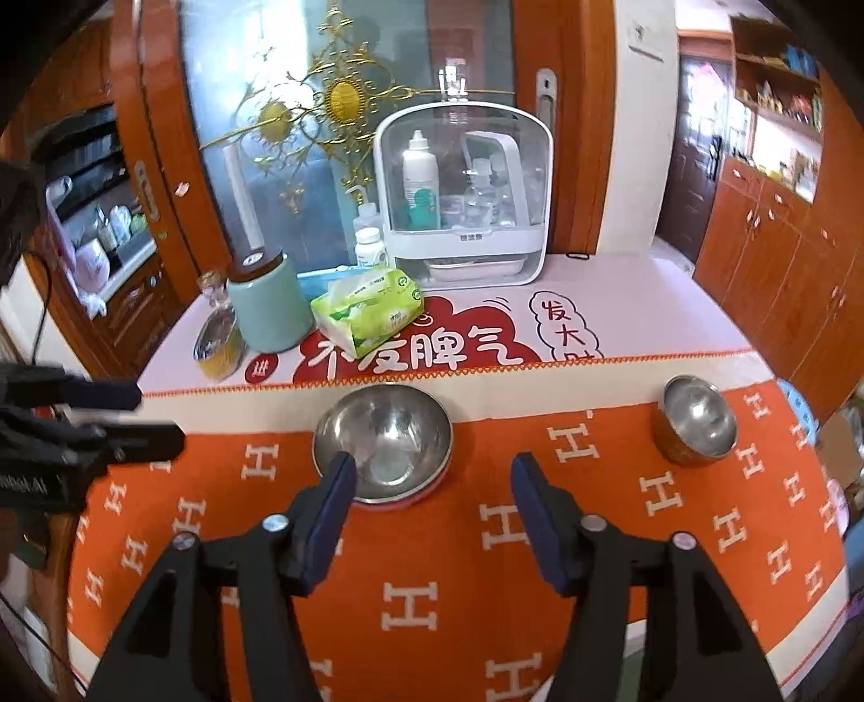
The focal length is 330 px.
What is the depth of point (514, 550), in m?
0.256
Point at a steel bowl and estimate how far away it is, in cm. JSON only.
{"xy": [397, 432], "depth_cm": 30.4}
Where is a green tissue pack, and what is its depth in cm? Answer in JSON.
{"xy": [361, 310], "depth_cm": 41.1}
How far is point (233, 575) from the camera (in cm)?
6.1
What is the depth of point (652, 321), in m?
0.462
